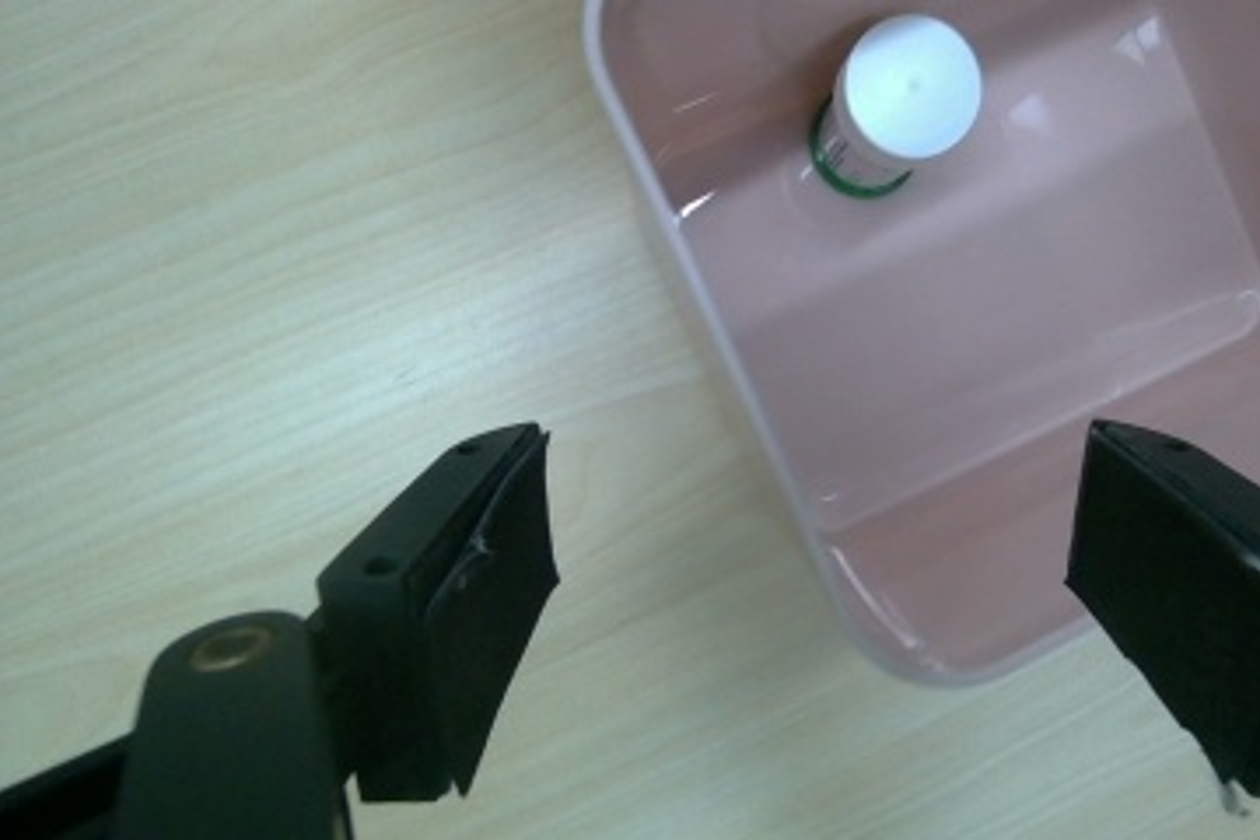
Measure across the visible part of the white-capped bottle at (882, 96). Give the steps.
Real span: about 3.6 cm
Edge pixels: (847, 61), (939, 153)
Apparent span = sqrt((939 - 847)^2 + (153 - 61)^2) = 130 px
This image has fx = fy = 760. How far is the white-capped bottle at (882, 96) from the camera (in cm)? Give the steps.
Depth = focal length * real span / apparent span = 760 * 3.6 / 130 = 21.0 cm
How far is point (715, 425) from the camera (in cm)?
26.8
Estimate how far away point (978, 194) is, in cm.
27.2
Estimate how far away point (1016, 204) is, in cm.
27.4
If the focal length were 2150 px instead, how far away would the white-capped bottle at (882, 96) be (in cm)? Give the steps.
Depth = focal length * real span / apparent span = 2150 * 3.6 / 130 = 59.5 cm
